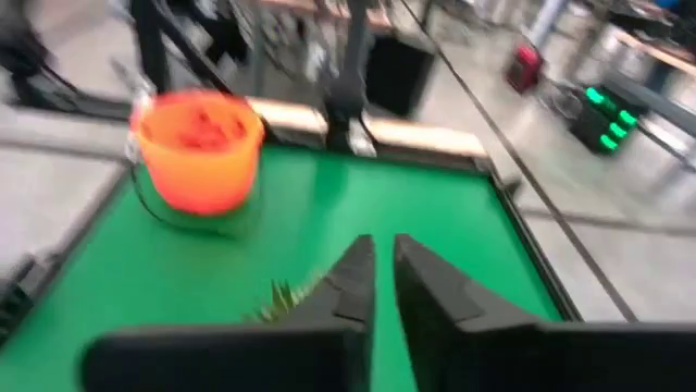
> Would pixel (226, 231) be farther from the viewpoint than pixel (286, 185)? (yes/no)
No
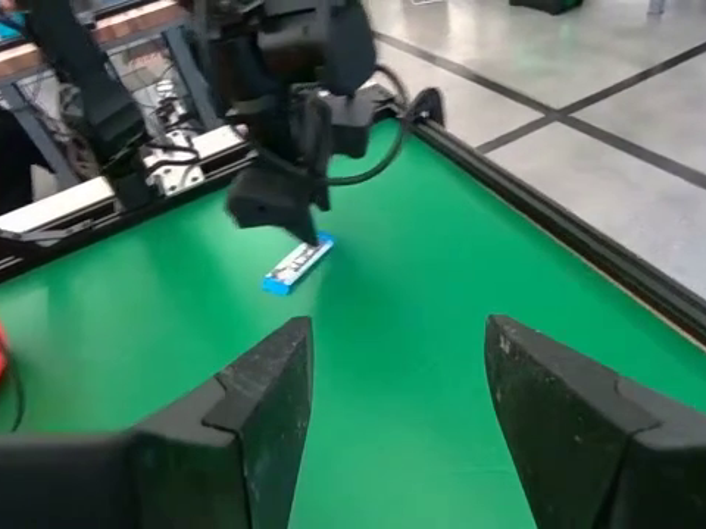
> Would pixel (571, 180) be farther from the viewpoint than pixel (381, 28)? (yes/no)
No
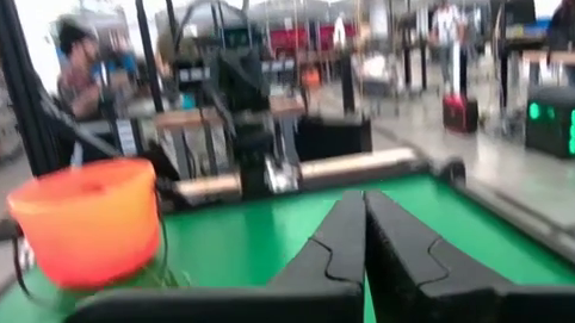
> Would pixel (436, 135) be farther from the viewpoint than pixel (406, 231)? (yes/no)
Yes
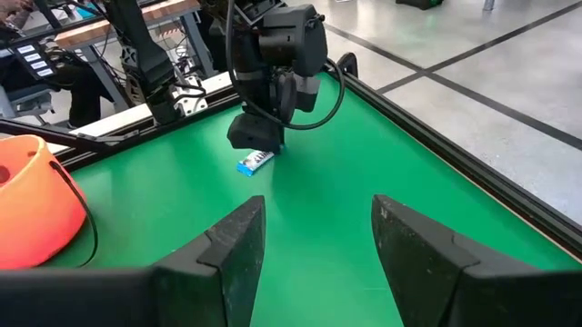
> Would pixel (229, 31) be farther from the viewpoint than pixel (502, 95)? (yes/no)
No
